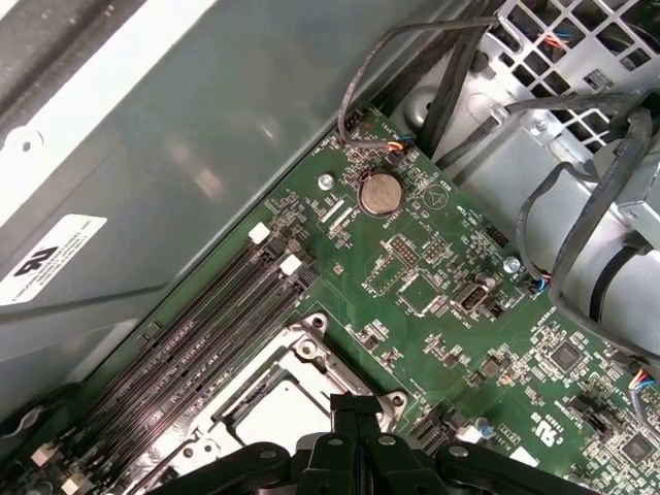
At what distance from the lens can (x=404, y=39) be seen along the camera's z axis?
0.613 ft

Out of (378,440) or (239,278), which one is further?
(239,278)

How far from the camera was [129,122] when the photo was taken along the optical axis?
0.261 feet

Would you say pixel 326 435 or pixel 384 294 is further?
pixel 384 294

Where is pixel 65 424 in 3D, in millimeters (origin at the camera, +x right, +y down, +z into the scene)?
(-136, 88, 207)

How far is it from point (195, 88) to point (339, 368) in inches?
5.80

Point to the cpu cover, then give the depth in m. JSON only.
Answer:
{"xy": [320, 361], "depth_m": 0.199}

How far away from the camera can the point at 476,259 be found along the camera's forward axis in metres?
0.203

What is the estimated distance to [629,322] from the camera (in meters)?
0.214

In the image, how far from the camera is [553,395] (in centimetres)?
20.2

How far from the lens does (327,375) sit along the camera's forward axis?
0.648ft

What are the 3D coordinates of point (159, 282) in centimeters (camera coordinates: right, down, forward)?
(-7.7, 1.3, 18.4)

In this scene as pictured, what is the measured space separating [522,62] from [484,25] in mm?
26

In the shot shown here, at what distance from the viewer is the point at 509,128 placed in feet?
0.711

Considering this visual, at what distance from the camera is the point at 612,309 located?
0.702ft

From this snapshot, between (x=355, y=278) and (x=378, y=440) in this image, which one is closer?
(x=378, y=440)

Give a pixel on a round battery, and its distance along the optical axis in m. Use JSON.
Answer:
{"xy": [380, 193], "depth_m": 0.197}

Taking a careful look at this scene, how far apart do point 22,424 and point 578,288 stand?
0.915ft

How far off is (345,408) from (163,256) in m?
0.091
